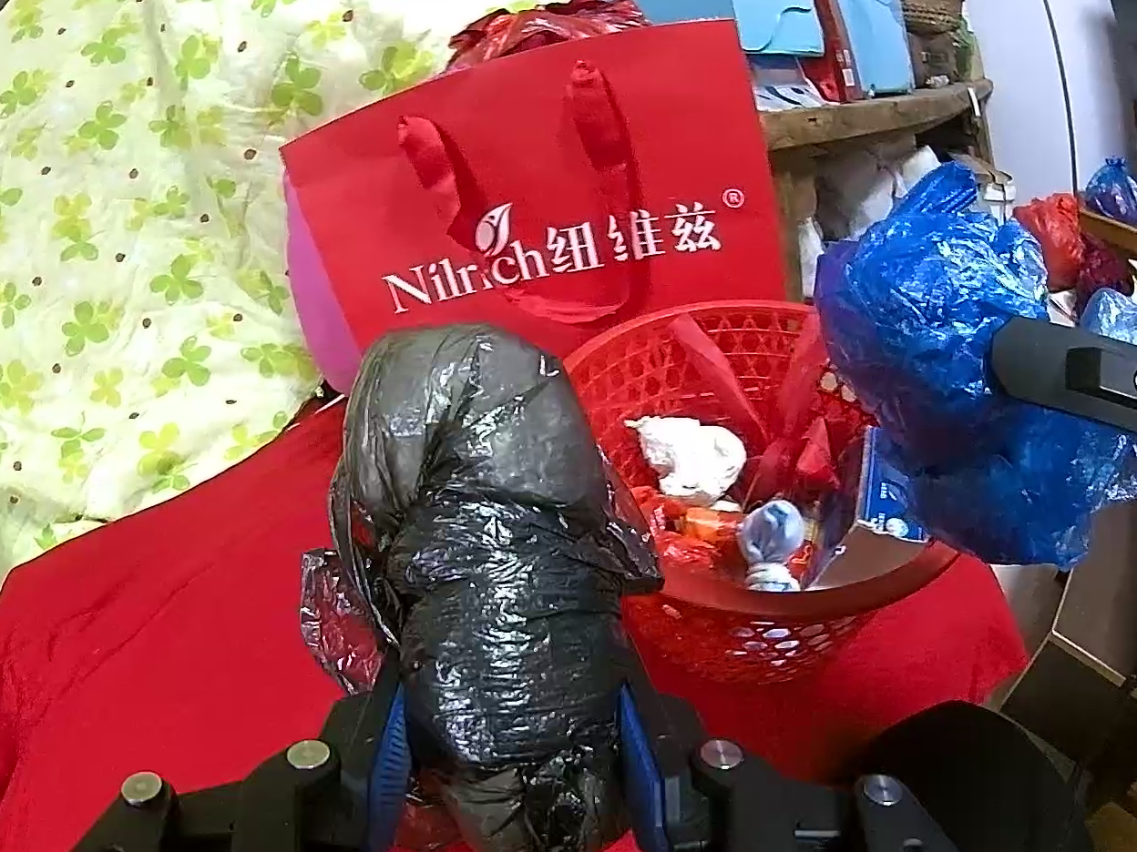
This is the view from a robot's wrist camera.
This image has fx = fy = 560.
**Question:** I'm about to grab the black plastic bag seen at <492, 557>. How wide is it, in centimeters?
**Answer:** 6.1 cm

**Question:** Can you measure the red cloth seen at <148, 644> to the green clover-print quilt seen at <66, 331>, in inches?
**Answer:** 27.5 in

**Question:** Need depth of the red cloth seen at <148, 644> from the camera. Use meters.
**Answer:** 0.502 m

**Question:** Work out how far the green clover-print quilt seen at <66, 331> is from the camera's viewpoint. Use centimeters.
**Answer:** 77.2 cm

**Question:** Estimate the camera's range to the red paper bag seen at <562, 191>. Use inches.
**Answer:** 13.7 in

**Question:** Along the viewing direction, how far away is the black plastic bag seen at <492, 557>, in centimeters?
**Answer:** 10.1 cm

